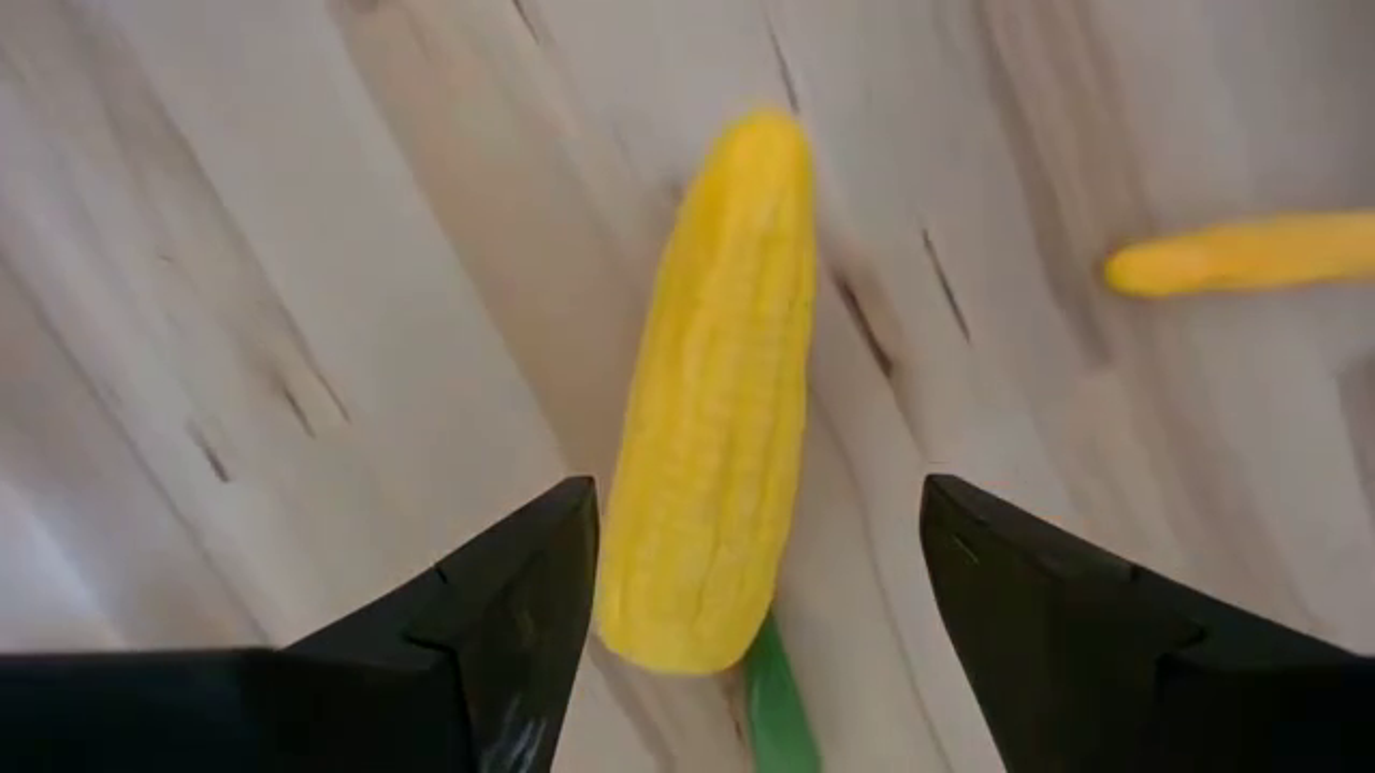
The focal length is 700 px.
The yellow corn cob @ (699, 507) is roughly 34 mm across.
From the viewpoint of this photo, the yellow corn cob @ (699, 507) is 133 mm away.
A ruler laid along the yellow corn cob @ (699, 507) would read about 113 mm.
